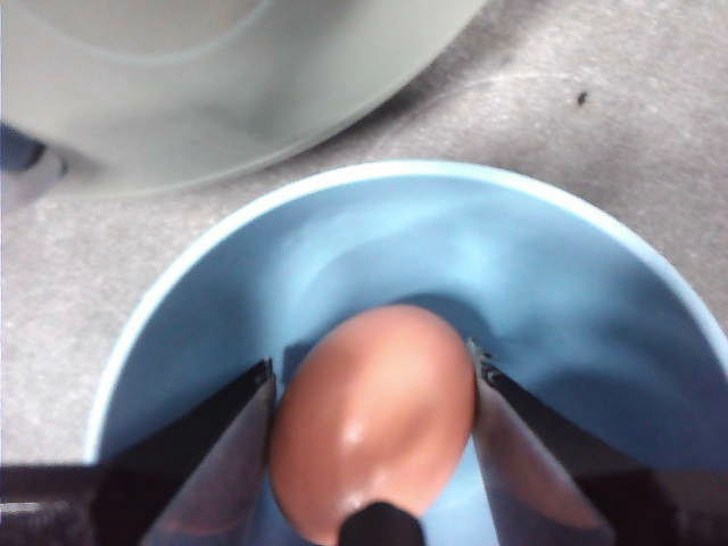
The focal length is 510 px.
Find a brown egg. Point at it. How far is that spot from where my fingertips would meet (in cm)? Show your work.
Where the fingertips would meet: pixel (372, 370), depth ≈ 13.4 cm
Brown egg: pixel (372, 425), depth ≈ 10.3 cm
Ahead = object depth - fingertip depth = 10.3 - 13.4 = -3.1 cm
Right of the fingertips ≈ 0.0 cm
Down from the fingertips ≈ 0.5 cm
Distance = √(ahead² + right² + down²) = √((-3.1)² + 0.0² + 0.5²) = 3.1 cm
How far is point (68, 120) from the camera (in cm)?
9.8
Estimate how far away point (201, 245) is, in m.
0.09
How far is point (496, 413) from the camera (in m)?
0.11
